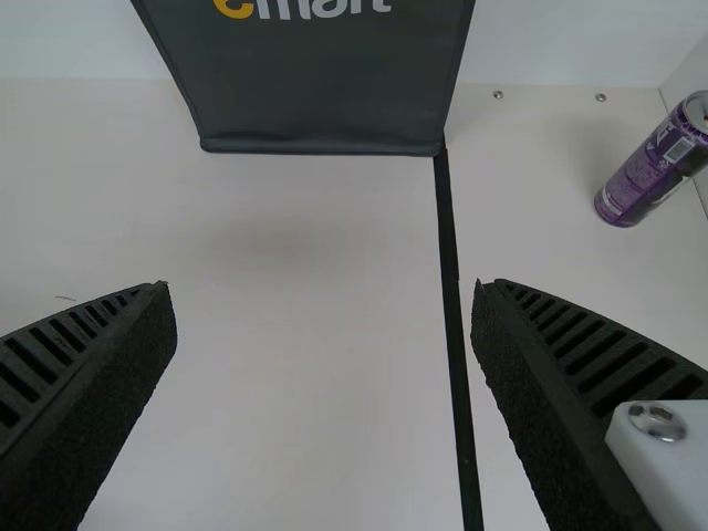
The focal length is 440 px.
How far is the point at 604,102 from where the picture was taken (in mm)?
587

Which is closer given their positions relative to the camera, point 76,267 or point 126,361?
point 126,361

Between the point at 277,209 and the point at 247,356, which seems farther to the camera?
the point at 277,209

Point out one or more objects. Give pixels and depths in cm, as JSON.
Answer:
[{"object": "purple can", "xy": [647, 173], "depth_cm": 42.6}, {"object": "black strip", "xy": [450, 288], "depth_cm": 46.9}]

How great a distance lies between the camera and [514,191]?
523mm

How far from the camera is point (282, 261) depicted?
1.574 ft

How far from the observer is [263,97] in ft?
1.55

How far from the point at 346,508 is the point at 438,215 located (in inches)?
12.53

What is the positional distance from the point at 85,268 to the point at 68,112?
241 mm

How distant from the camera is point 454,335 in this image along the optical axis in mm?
446

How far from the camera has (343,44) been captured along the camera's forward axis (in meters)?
0.41

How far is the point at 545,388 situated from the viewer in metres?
0.07

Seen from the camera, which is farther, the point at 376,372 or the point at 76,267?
the point at 76,267

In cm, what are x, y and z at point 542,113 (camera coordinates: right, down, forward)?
(25.1, -20.3, 57.7)

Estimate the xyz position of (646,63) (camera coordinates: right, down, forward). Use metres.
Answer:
(0.385, -0.266, 0.567)

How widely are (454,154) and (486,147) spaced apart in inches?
1.71

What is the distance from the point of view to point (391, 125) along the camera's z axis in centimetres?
51.0

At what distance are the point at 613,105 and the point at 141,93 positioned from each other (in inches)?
25.25
